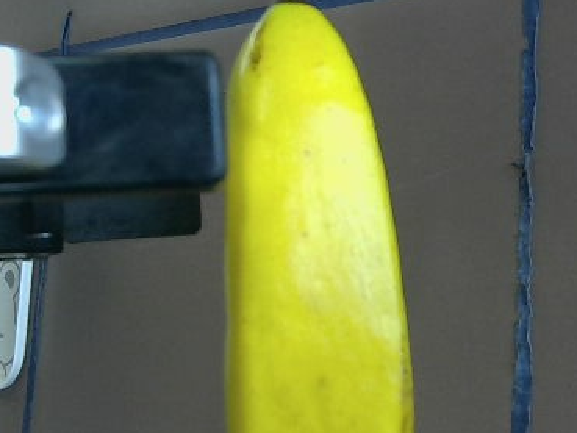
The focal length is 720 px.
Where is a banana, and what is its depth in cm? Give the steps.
Location: (319, 363)
Endpoints: (225, 269), (399, 269)
Apparent span = 399 − 225 = 174 px
True span ≈ 2.8 cm
Depth = focal length × true span / apparent span = 720 × 2.8 / 174 = 11.6 cm
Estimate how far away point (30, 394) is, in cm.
59.8
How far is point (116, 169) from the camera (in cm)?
12.5
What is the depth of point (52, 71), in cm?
12.2
